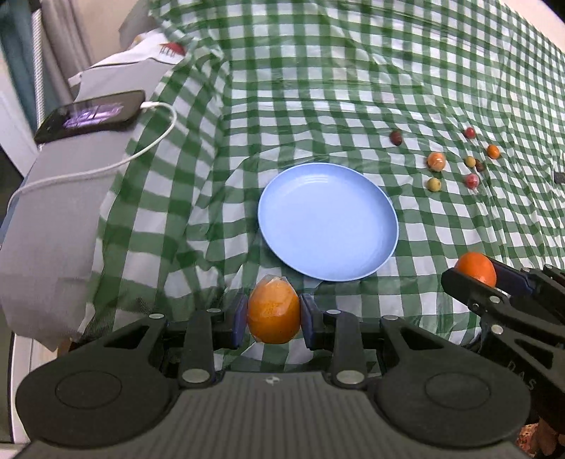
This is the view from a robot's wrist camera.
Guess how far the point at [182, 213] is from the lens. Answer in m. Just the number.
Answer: 0.280
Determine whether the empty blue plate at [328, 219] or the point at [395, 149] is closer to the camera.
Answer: empty blue plate at [328, 219]
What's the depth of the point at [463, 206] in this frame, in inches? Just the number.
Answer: 15.9
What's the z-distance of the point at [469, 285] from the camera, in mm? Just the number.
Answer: 132
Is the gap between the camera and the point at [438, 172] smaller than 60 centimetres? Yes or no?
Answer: Yes
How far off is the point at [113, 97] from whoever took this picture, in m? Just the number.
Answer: 0.271
